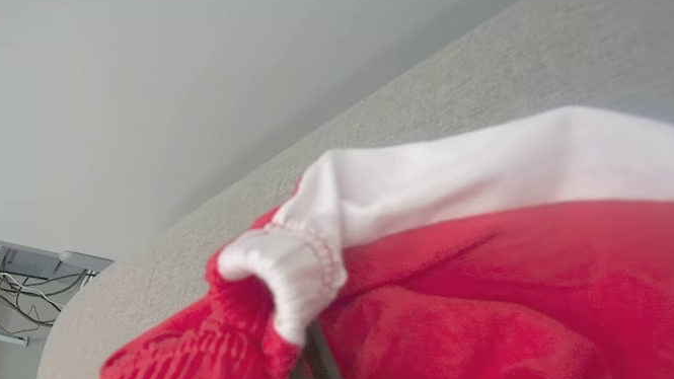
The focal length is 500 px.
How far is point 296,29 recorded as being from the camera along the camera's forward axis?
1.603 feet

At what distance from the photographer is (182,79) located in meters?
0.528

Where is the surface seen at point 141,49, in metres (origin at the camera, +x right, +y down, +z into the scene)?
(-0.195, -0.140, 0.487)

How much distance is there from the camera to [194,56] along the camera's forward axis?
1.645 feet

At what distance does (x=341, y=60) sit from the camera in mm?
528

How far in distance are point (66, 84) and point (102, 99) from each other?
1.64 inches

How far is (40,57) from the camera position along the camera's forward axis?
18.76 inches

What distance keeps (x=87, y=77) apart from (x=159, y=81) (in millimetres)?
76

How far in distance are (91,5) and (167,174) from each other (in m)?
0.287

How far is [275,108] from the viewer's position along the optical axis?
58.5 centimetres

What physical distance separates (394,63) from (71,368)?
42.2cm

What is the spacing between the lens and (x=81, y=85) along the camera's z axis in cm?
51.9

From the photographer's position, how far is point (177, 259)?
0.349m

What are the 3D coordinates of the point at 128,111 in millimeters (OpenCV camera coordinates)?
(-243, -91, 562)

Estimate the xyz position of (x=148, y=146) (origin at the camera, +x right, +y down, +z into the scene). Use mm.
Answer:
(-243, -56, 625)

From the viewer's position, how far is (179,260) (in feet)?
1.139
